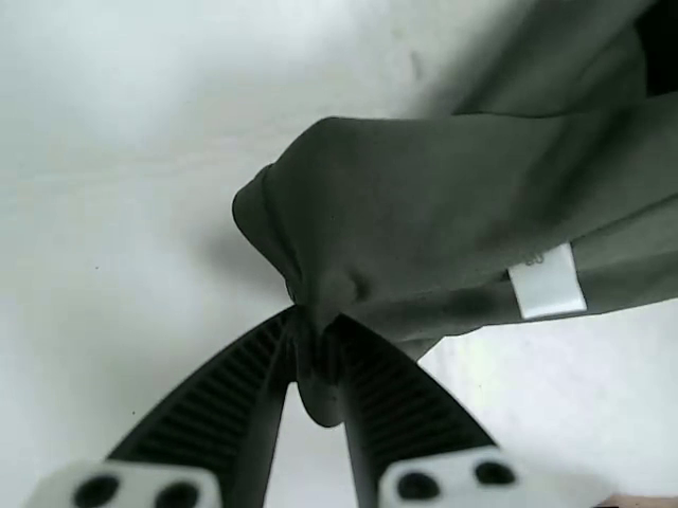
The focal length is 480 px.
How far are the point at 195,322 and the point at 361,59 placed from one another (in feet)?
0.45

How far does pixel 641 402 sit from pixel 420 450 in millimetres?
186

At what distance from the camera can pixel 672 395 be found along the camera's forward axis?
0.706 ft

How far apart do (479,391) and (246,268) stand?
12.2 cm

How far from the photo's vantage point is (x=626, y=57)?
0.17 m

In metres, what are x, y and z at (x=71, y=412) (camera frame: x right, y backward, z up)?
(-0.138, -0.249, -0.082)

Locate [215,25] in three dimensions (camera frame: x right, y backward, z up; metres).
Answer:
(-0.047, -0.184, 0.087)

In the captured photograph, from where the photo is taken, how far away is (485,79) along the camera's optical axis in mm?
176

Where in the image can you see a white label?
[546,279]

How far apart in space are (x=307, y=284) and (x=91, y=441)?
0.619 feet

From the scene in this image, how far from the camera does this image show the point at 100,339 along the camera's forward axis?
233mm

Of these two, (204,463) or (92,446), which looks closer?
(204,463)

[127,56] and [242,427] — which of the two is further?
[127,56]

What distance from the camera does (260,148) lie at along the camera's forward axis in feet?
0.65

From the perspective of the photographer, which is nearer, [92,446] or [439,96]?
[439,96]

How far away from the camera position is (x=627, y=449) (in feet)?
0.74

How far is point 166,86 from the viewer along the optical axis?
0.633ft

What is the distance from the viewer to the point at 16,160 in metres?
0.21
